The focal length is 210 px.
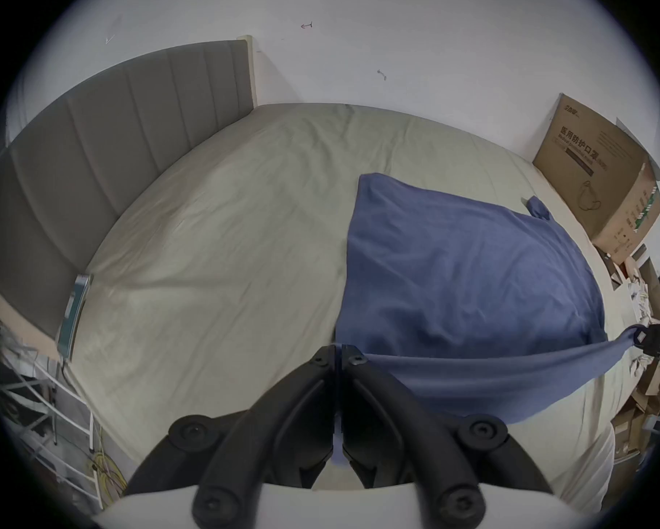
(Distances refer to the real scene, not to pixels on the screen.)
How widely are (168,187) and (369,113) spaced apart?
71.6cm

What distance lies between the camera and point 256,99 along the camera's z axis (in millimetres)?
762

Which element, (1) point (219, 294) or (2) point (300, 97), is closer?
(1) point (219, 294)

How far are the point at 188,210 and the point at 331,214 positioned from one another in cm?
25.2

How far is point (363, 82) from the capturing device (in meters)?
0.658

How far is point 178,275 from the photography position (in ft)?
0.747

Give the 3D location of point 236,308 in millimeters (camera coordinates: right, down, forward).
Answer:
(-101, 47, 207)

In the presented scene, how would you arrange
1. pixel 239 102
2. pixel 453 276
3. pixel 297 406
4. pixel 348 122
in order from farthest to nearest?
pixel 239 102 → pixel 348 122 → pixel 453 276 → pixel 297 406

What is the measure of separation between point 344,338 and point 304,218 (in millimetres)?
173

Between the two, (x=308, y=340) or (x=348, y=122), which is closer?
(x=308, y=340)

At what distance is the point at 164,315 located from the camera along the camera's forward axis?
0.194 m

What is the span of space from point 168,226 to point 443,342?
0.430 meters

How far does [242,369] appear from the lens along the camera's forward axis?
17.0cm

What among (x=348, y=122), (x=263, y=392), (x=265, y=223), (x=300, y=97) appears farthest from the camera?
(x=300, y=97)

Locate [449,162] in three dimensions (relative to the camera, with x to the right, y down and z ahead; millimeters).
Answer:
(307, -264, 434)

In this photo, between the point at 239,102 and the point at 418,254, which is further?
the point at 239,102

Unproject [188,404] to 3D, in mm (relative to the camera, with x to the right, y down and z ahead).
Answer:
(-140, 137, 142)

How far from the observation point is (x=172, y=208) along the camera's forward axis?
12.09 inches

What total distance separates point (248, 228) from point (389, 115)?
0.746m

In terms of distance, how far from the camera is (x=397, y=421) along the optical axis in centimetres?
5.1

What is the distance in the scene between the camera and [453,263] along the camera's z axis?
248 millimetres

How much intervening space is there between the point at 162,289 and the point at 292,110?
77.7 cm

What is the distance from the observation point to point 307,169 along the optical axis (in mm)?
364
